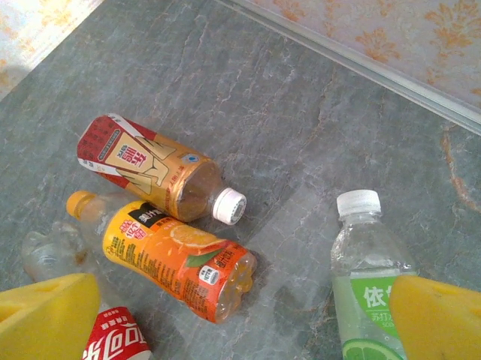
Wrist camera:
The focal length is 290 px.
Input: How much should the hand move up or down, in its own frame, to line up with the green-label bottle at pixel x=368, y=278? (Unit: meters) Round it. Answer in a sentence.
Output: The up/down offset of the green-label bottle at pixel x=368, y=278 from the tool axis, in the tool frame, is 0.07 m down.
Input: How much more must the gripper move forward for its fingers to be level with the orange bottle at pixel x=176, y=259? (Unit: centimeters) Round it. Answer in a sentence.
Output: In the gripper's forward direction, the gap from the tips to the orange bottle at pixel x=176, y=259 measures 11 cm.
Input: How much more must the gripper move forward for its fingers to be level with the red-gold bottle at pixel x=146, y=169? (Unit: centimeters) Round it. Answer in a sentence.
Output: In the gripper's forward direction, the gap from the tips to the red-gold bottle at pixel x=146, y=169 measures 17 cm.
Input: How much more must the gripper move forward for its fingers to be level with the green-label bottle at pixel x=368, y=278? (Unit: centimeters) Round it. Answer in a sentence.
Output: In the gripper's forward direction, the gap from the tips to the green-label bottle at pixel x=368, y=278 measures 7 cm.
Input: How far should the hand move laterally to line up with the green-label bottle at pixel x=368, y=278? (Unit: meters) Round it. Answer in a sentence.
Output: The side offset from the fingertips to the green-label bottle at pixel x=368, y=278 works out to 0.08 m to the right.
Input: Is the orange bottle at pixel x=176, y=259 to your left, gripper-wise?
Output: yep
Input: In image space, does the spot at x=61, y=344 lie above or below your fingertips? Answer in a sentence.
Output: In the picture, the spot at x=61, y=344 is below the fingertips.
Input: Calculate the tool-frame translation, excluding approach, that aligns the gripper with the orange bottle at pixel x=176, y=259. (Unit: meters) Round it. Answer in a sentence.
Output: The sideways and vertical offset from the gripper's axis to the orange bottle at pixel x=176, y=259 is 0.05 m to the left and 0.09 m down.
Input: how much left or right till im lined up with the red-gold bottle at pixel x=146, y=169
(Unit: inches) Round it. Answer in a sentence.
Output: The lateral move that lines the hand up with the red-gold bottle at pixel x=146, y=169 is 3 in to the left.
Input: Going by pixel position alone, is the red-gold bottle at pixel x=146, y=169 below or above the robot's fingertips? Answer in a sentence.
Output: In the frame, the red-gold bottle at pixel x=146, y=169 is above the robot's fingertips.
